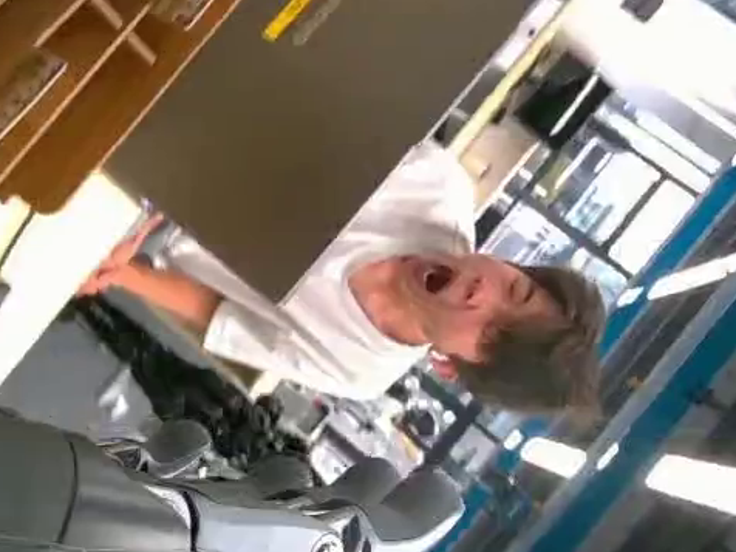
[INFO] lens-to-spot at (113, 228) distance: 74.3 centimetres
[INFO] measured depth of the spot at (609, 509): 370.4 centimetres
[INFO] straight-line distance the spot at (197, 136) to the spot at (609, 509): 378.3 centimetres
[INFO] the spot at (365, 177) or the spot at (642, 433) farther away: the spot at (642, 433)
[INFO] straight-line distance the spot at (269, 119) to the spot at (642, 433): 372.5 centimetres
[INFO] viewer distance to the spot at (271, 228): 41.2 centimetres
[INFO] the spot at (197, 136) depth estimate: 45.7 centimetres
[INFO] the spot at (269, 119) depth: 44.5 centimetres
